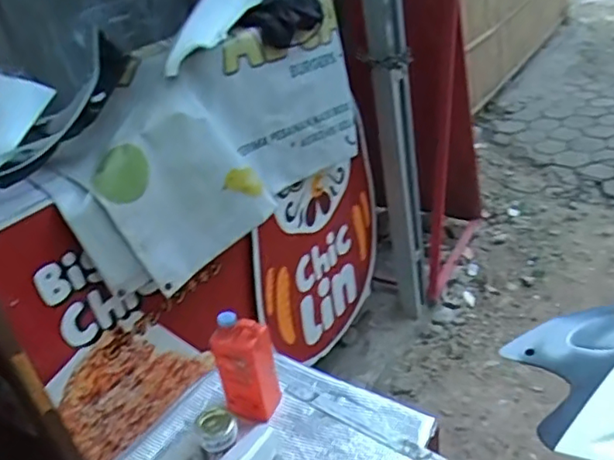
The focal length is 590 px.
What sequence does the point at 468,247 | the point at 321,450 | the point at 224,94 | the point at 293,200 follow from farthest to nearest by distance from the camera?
the point at 468,247 > the point at 293,200 > the point at 224,94 > the point at 321,450

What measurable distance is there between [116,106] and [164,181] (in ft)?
0.56

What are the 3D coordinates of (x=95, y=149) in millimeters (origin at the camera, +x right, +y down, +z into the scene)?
(-416, -158, 1193)

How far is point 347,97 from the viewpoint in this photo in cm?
168.2

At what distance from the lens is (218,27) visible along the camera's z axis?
1.23 meters

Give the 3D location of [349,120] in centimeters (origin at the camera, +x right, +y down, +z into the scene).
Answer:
(12.0, -31.0, 167.9)

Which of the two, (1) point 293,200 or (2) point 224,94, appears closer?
(2) point 224,94

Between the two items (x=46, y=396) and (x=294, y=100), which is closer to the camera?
(x=46, y=396)

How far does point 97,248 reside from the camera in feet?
3.75

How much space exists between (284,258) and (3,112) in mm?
767

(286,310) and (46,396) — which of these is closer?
(46,396)

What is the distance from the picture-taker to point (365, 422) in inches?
42.49

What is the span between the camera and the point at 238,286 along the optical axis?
153.3 centimetres

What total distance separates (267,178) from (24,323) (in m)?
0.68

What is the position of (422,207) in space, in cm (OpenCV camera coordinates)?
(50.4, -9.7, 258.4)

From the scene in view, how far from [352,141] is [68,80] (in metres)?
0.78

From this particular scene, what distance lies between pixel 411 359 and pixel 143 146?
1.34m

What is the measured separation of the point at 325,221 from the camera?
71.58 inches

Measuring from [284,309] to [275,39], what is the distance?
29.12 inches

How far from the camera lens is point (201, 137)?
1.26 metres

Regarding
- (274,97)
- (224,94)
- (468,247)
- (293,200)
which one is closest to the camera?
(224,94)

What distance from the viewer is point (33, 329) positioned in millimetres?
1105

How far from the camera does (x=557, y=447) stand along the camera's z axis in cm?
87.4
